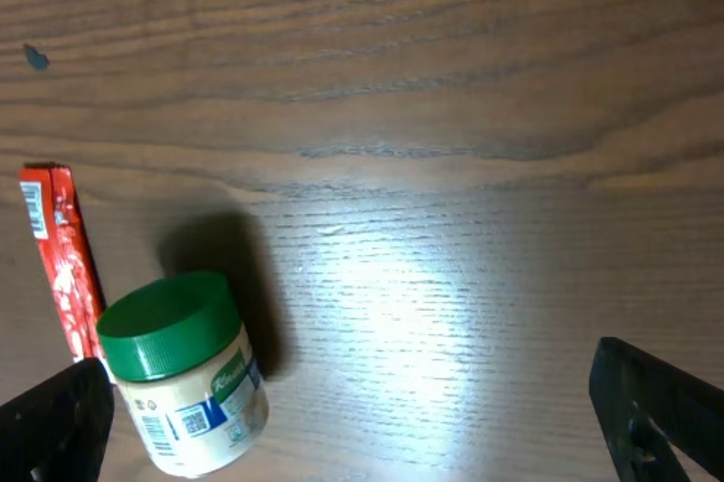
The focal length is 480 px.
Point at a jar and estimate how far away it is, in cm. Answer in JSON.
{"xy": [172, 330], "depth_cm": 21.1}
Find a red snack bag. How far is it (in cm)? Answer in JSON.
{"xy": [47, 188], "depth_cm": 26.7}
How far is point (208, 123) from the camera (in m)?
0.231
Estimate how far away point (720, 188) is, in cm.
18.3
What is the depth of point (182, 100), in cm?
23.0
